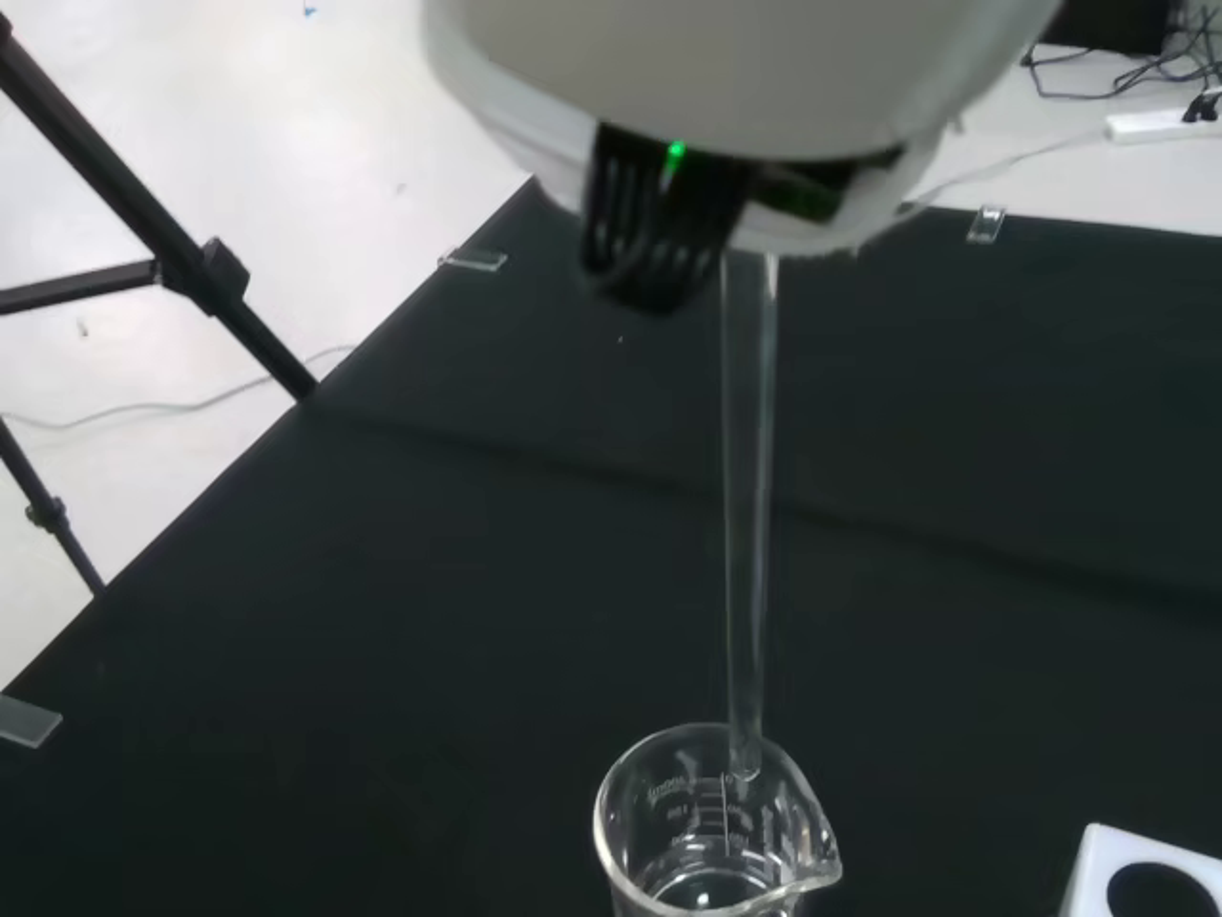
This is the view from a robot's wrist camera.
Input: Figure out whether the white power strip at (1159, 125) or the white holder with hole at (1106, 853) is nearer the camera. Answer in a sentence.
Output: I'd say the white holder with hole.
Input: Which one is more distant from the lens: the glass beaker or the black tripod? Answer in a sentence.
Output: The black tripod is the farther one.
